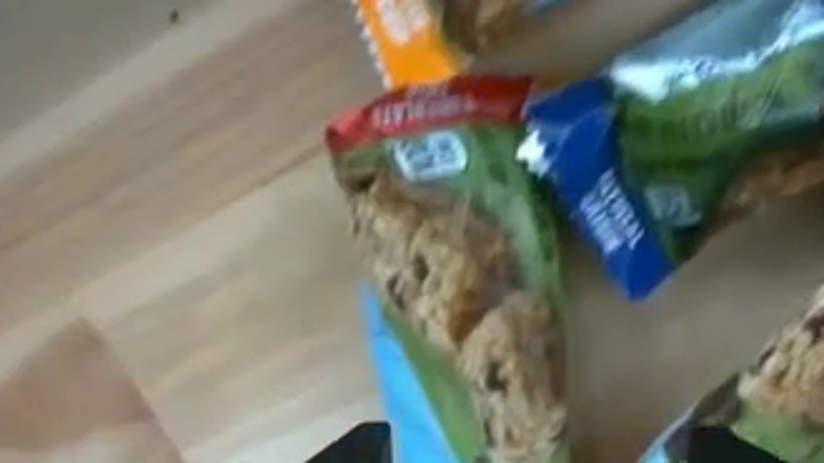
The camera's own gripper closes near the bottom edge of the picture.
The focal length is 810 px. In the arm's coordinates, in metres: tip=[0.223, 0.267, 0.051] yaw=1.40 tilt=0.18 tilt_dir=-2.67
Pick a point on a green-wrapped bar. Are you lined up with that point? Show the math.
Green-wrapped bar: at (459, 286)
Where the gripper would land: (543, 412)
Error right in the image: about -0.013 m
Error up in the image: about 0.020 m
Image right, in the arm's axes = (cos(yaw), sin(yaw)) = (cos(1.40), sin(1.40)) = (0.170, 0.985)
Image up, in the arm's axes = (-sin(yaw), cos(yaw)) = (-0.985, 0.170)
Move = error right * image right + error up * image up = -0.013 * (0.170, 0.985) + 0.020 * (-0.985, 0.170) = (-0.022, -0.009) m
New position = tip + move = (0.223, 0.267) + (-0.022, -0.009) = (0.201, 0.258) m
Length of the move = sqrt((-0.022)^2 + (-0.009)^2) = 0.024 m
Lined up (within 0.02 m)? 0.024 >= 0.02, so no
